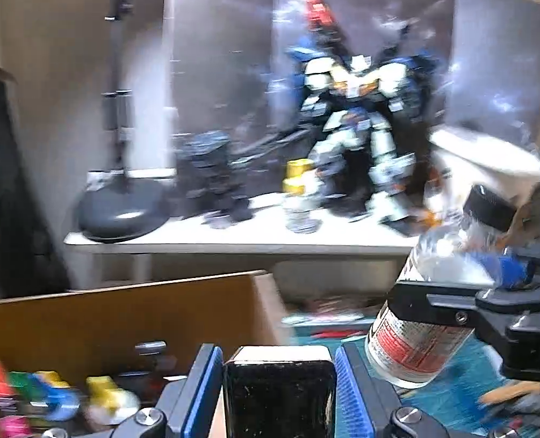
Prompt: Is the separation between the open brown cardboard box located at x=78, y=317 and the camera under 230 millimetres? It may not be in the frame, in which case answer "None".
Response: No

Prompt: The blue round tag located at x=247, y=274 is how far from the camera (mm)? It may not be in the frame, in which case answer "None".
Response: None

